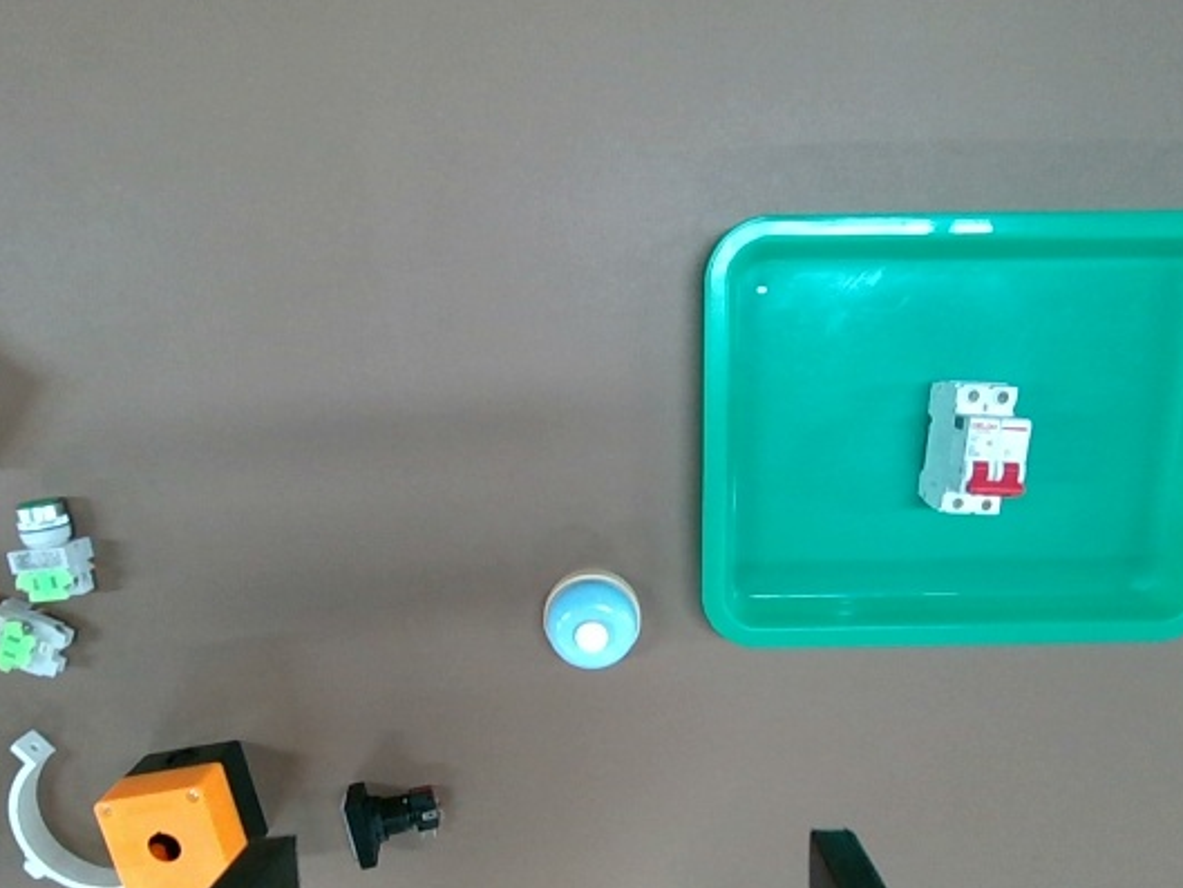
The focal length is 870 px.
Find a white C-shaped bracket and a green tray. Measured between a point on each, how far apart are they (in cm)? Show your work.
White C-shaped bracket: pixel (48, 860), depth ≈ 61.6 cm
Green tray: pixel (1125, 318), depth ≈ 53.8 cm
Gap in the image plane ≈ 81.6 cm
Depth gap = 61.6 - 53.8 = 7.8 cm
Straight-line distance = sqrt(gap in the image plane^2 + depth gap^2) = sqrt(81.6^2 + 7.8^2) = 82.0 cm
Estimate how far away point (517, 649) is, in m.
0.594
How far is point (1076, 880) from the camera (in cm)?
63.8
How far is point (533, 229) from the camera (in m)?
0.527
